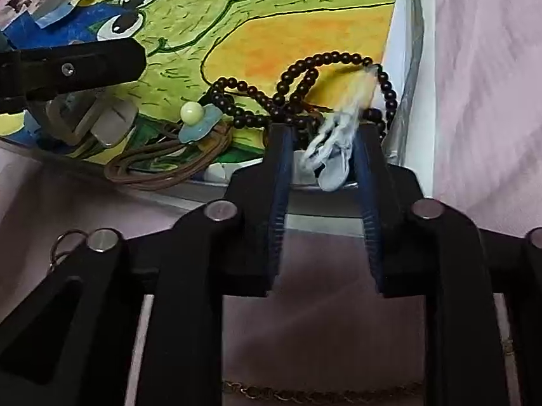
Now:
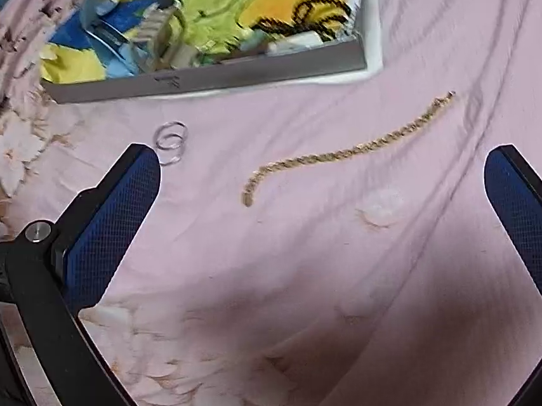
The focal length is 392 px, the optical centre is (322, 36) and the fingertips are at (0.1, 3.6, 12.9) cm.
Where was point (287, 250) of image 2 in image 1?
out of view
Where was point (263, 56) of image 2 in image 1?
[201, 174]
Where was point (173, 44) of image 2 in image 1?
[101, 98]
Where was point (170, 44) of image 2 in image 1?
[96, 99]
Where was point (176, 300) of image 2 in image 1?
out of view
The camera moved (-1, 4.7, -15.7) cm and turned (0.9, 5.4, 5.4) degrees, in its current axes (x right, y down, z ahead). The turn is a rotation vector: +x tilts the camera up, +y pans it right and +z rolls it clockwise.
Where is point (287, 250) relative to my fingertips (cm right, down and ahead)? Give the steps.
Match in image 1: out of view, so can't triangulate
Estimated depth ≈ 19.4 cm
Right of the camera ≈ -1.9 cm
Down from the camera ≈ 11.9 cm
Offset = (right, down, depth) − fingertips = (-1.9, 11.9, 19.4) − (0.1, 3.6, 12.9) = (-2.0, 8.3, 6.5) cm
Is that point where the fingertips would close? no
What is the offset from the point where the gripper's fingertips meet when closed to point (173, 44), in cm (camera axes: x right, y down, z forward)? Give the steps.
Match in image 1: (101, 98)
Lens distortion: too large to triangulate
Estimated depth ≈ 34.8 cm
Right of the camera ≈ -13.9 cm
Down from the camera ≈ 0.7 cm
Offset = (right, down, depth) − fingertips = (-13.9, 0.7, 34.8) − (0.1, 3.6, 12.9) = (-14.0, -2.9, 21.9) cm
Is that point where the fingertips would close? no
